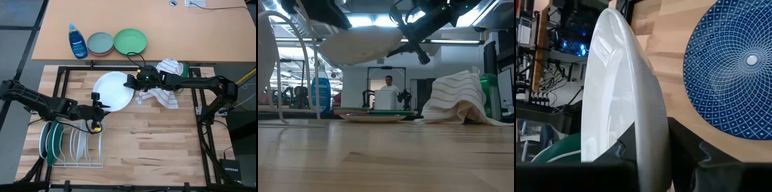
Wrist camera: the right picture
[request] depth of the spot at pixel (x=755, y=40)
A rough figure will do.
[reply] Around 0.24 meters.
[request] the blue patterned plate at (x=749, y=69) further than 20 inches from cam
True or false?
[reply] False.
